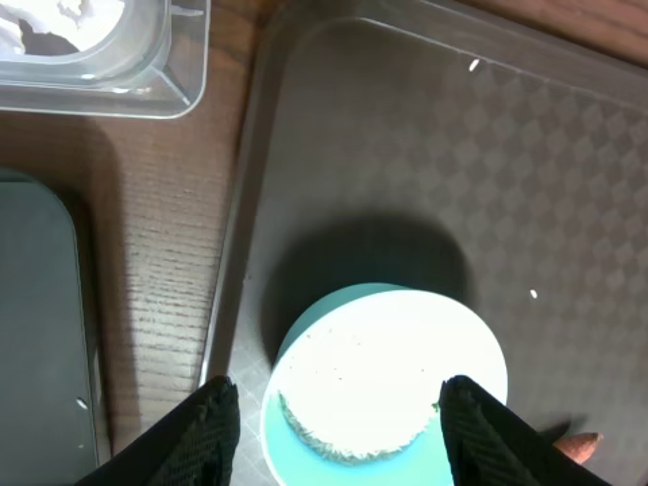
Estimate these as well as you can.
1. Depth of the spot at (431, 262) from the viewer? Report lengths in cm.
24.1
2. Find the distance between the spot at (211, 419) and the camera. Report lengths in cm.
7.8
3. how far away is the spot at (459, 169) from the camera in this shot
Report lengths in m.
0.232
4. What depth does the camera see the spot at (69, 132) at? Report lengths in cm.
19.4
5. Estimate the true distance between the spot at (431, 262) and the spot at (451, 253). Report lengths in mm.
13
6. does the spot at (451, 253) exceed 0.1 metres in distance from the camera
Yep.
